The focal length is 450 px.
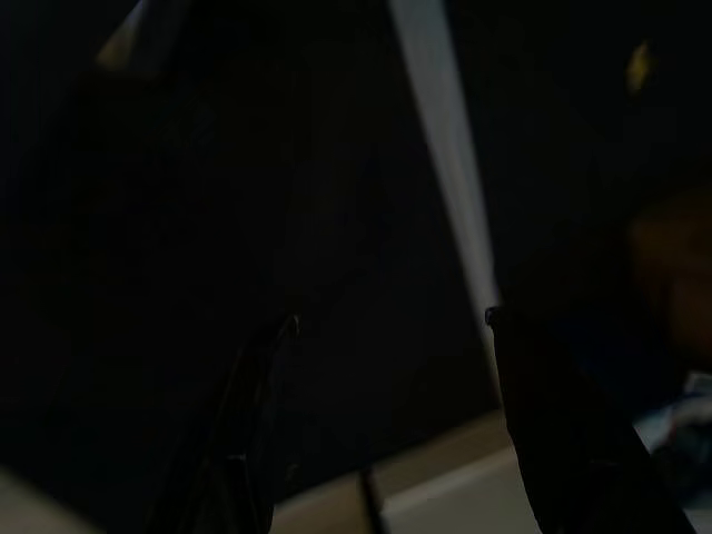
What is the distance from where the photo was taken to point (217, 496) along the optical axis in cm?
6.6

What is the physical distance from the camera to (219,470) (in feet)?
0.221
